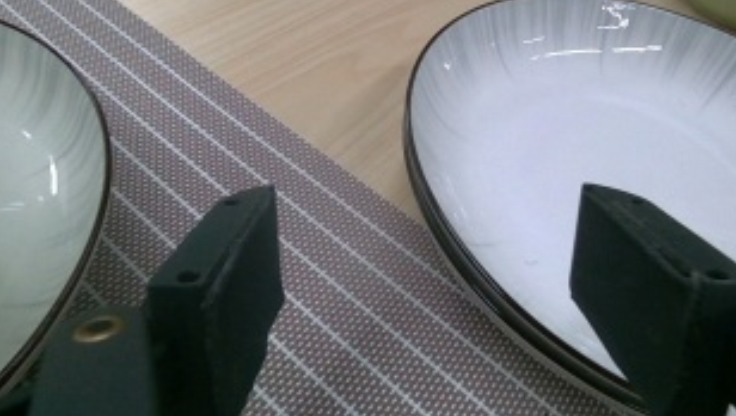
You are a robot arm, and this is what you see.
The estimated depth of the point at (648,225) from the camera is 82 millimetres.
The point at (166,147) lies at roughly 190 millimetres from the camera.
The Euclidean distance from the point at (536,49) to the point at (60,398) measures 210 millimetres.
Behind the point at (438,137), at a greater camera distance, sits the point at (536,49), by 44 millimetres.
